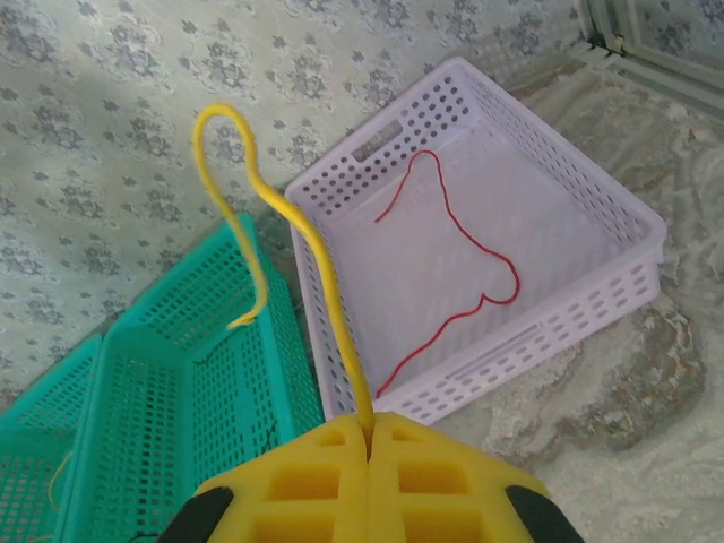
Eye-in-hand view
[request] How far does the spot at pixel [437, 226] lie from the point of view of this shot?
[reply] Maybe 18.7 inches.
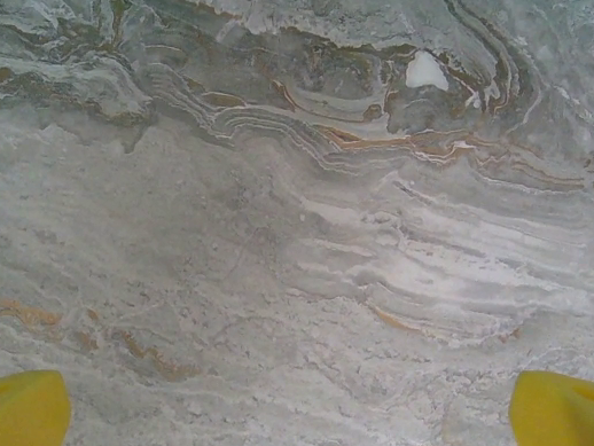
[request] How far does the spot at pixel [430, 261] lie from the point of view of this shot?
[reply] Maybe 7.9 inches.
